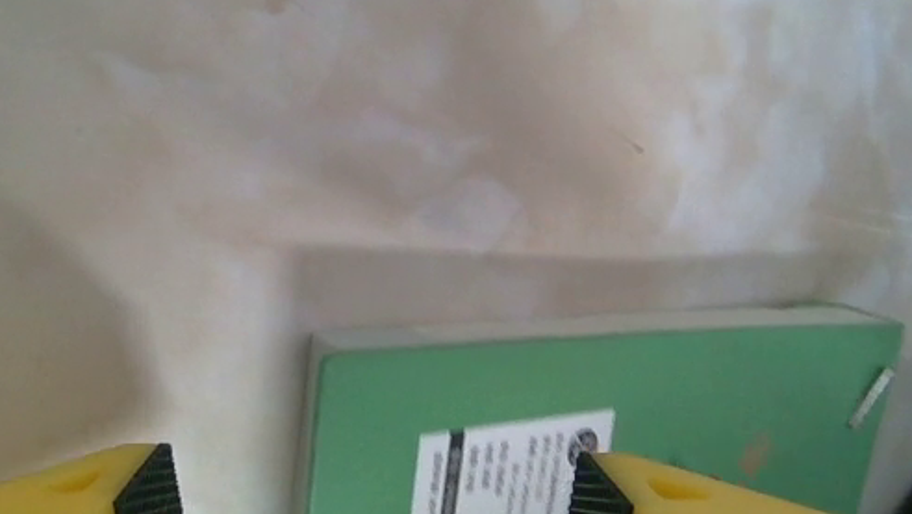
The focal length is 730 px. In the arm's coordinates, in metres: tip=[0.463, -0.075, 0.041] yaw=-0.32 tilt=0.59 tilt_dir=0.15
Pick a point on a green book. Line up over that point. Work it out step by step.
Green book: at (716, 390)
Where the gripper would land: (336, 449)
Gap right in the image ≈ 0.080 m
Gap up in the image ≈ -0.007 m (measured parallel to the ground, though from here the point appears above the landing spot)
Image right, in the arm's axes = (cos(yaw), sin(yaw)) = (cos(-0.32), sin(-0.32)) = (0.949, -0.315)
Image up, in the arm's axes = (-sin(yaw), cos(yaw)) = (0.315, 0.949)
Move = gap right * image right + gap up * image up = 0.080 * (0.949, -0.315) + (-0.007) * (0.315, 0.949) = (0.074, -0.032) m
New position = tip + move = (0.463, -0.075) + (0.074, -0.032) = (0.537, -0.107) m
Length of the move = sqrt(0.074^2 + (-0.032)^2) = 0.081 m
Lined up already (within 0.02 m)? 0.081 >= 0.02, so no
